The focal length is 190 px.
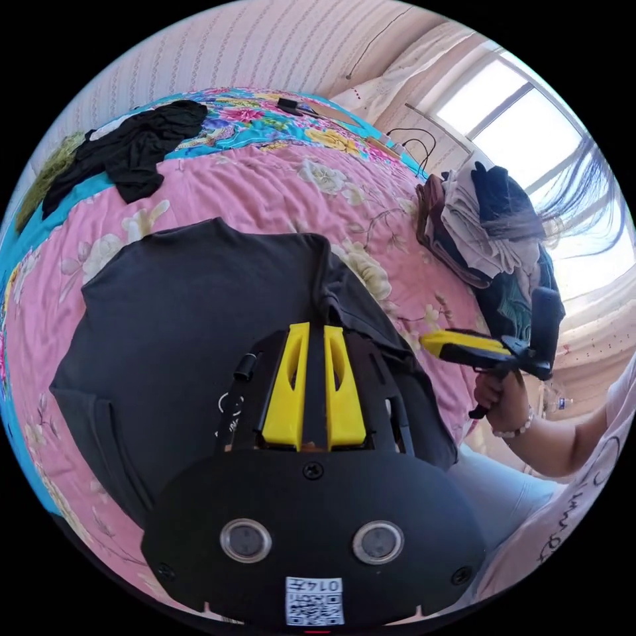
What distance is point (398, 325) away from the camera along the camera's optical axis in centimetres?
29.2

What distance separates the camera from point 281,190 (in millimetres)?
270

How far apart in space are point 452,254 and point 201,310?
22.36 inches

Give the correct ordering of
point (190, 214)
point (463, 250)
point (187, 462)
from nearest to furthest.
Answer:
1. point (187, 462)
2. point (190, 214)
3. point (463, 250)

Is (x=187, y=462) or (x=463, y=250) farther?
(x=463, y=250)

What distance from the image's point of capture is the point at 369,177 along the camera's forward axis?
0.420 m

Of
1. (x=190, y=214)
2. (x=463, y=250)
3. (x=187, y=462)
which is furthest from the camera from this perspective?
(x=463, y=250)

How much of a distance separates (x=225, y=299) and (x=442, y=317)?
0.395 metres

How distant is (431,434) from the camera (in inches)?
9.89

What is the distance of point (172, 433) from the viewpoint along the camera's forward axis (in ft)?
0.438

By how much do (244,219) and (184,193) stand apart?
0.117 meters

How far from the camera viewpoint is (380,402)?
0.072 metres

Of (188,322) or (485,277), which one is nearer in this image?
(188,322)

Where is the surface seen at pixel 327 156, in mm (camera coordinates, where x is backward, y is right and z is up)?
(-383, 19, 453)

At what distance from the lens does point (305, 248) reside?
261 mm

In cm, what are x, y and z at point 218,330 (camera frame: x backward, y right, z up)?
(-18.8, -11.2, -0.7)

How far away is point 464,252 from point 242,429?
0.545 metres

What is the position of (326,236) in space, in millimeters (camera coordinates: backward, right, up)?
(-289, 10, 143)

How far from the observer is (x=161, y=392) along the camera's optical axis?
0.142m

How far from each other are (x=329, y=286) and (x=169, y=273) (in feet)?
0.690

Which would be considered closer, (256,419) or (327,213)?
(256,419)

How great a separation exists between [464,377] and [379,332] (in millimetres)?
269

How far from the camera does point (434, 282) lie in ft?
1.241
